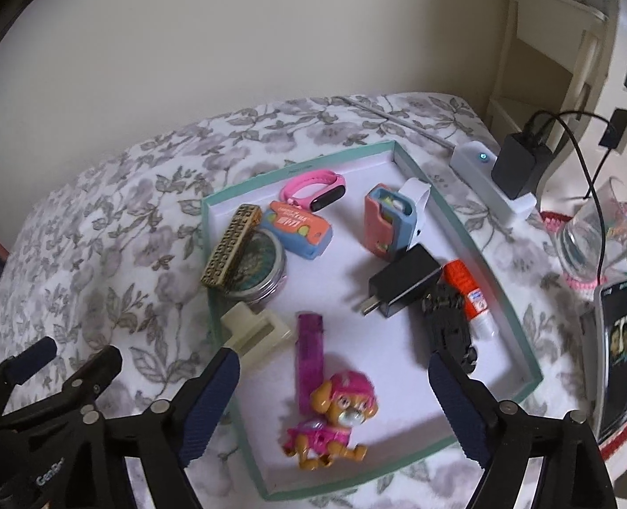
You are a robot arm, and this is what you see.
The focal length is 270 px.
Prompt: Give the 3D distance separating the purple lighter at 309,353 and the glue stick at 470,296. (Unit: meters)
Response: About 0.136m, straight-line.

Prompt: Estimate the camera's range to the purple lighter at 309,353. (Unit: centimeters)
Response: Its depth is about 19.7cm.

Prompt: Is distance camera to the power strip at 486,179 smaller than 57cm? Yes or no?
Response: Yes

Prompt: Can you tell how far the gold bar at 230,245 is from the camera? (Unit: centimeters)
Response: 21.1cm from the camera.

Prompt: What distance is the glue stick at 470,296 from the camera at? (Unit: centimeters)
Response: About 18.9cm.

